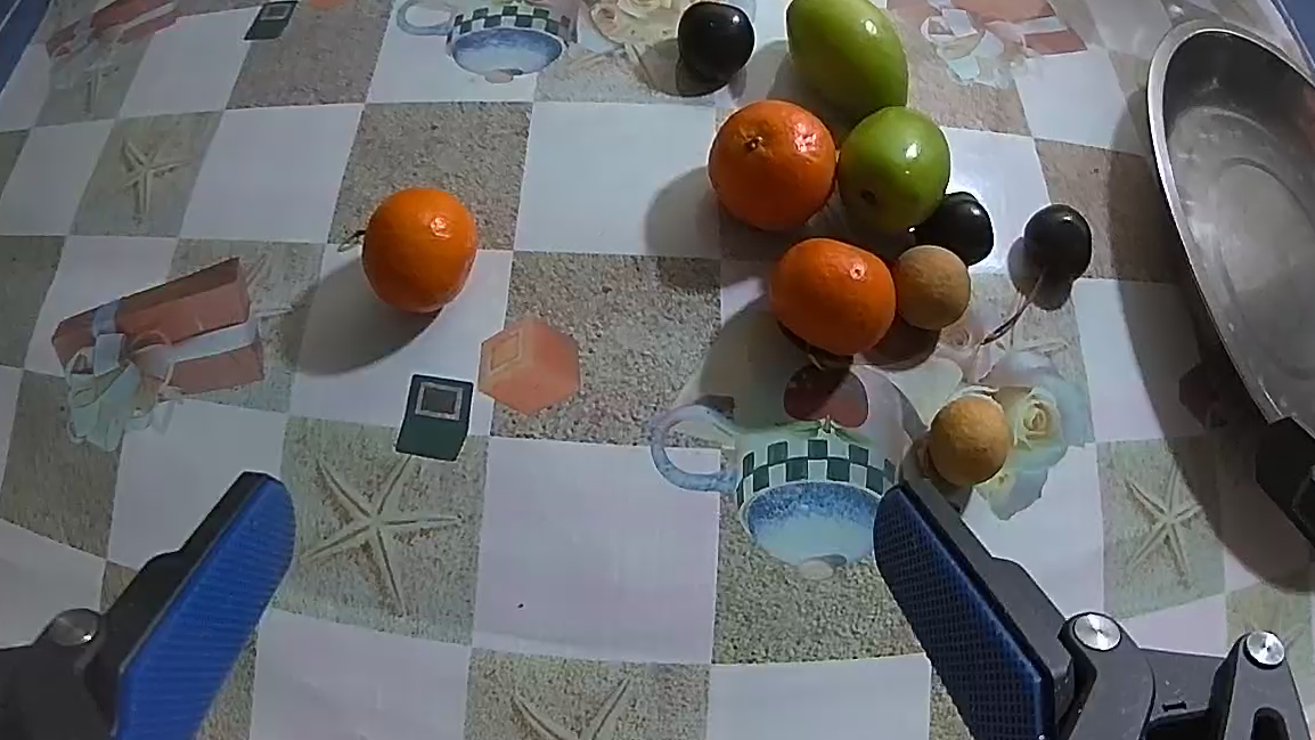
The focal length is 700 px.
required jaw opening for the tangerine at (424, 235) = 3.3 cm
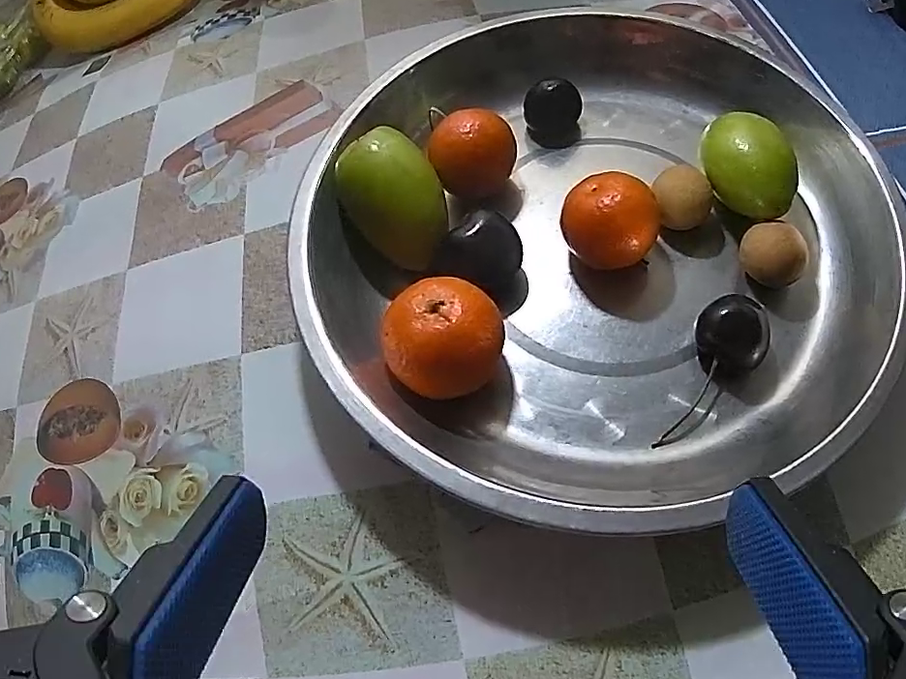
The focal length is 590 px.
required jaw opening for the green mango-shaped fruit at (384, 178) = 5.1 cm
